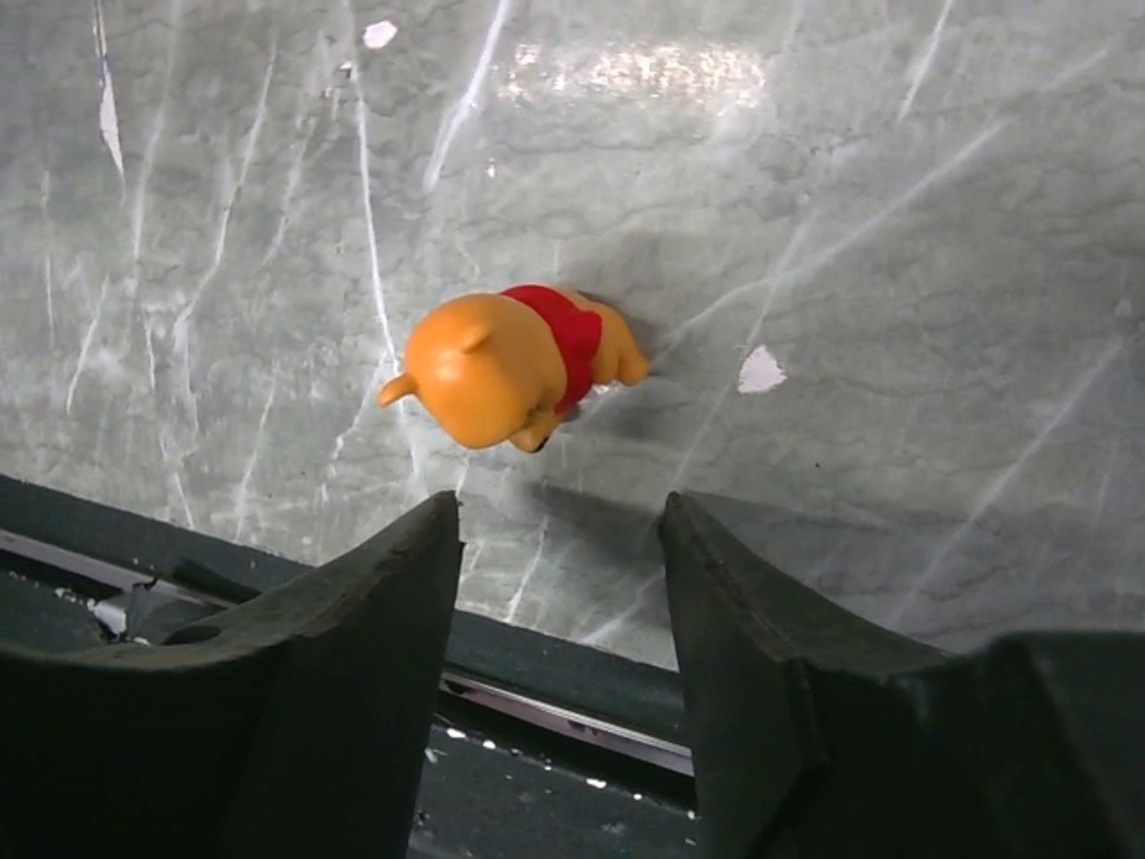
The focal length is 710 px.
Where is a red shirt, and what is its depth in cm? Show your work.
Pixel: (575, 326)
Opposite edges: (543, 287), (589, 390)
Apparent span = sqrt((589 - 543)^2 + (390 - 287)^2) = 113 px
Actual span: about 2.0 cm
Depth = focal length * actual span / apparent span = 710 * 2.0 / 113 = 12.6 cm
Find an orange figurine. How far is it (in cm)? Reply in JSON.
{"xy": [498, 362], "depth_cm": 10.6}
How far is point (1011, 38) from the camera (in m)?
0.108
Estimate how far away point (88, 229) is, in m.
0.196
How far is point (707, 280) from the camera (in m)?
0.136
